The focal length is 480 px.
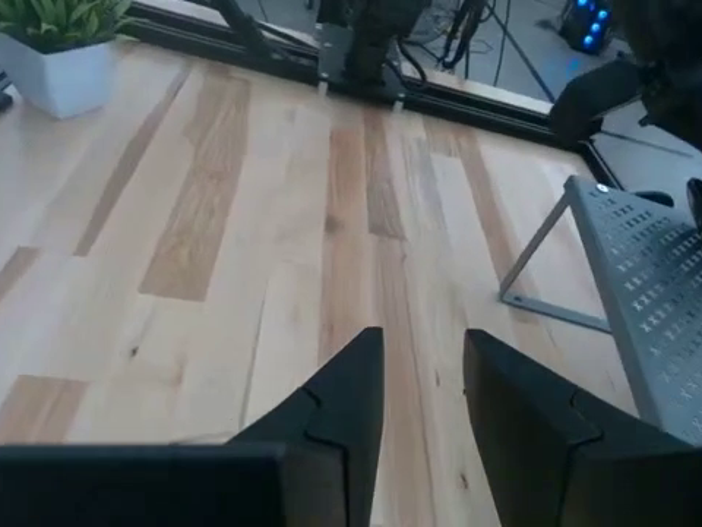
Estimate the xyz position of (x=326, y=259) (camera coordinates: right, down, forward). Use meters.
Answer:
(-0.021, -0.003, 0.425)

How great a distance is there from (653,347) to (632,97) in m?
0.15

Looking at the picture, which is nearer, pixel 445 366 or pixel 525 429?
pixel 525 429

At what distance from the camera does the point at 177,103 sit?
21.51 inches

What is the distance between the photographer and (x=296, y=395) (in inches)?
2.85

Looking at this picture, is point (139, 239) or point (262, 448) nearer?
point (262, 448)

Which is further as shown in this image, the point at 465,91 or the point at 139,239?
the point at 465,91

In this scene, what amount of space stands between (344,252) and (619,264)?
0.23 meters

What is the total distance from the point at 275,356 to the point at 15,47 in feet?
1.14

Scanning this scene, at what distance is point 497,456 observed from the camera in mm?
81

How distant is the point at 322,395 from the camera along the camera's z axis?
0.236 ft

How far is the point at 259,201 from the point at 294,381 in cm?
19.6

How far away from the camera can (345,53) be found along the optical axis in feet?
2.17

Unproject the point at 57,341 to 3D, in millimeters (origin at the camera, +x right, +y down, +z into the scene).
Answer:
(-184, 49, 310)

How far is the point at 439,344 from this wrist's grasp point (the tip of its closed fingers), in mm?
288

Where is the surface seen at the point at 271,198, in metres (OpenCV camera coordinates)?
(-0.076, -0.063, 0.467)

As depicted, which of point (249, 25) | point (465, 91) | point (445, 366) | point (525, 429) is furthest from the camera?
point (465, 91)

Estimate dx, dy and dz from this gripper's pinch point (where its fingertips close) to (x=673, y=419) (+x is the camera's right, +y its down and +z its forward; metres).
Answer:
(0.130, 0.052, 0.098)

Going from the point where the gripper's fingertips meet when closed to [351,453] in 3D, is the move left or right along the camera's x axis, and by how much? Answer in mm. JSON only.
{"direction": "left", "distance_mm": 18}

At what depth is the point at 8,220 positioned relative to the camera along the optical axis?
1.214 ft

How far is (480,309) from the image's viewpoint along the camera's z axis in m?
0.43

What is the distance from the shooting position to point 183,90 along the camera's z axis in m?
0.57

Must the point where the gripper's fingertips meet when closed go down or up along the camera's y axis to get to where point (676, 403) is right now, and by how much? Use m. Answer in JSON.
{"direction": "down", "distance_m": 0.047}

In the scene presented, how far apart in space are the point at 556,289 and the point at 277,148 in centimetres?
33.6

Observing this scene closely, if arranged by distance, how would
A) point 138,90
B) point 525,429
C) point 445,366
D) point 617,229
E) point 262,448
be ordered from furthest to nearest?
point 138,90
point 445,366
point 617,229
point 525,429
point 262,448

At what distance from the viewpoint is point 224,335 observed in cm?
34.3

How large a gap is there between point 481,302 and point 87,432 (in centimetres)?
32.1
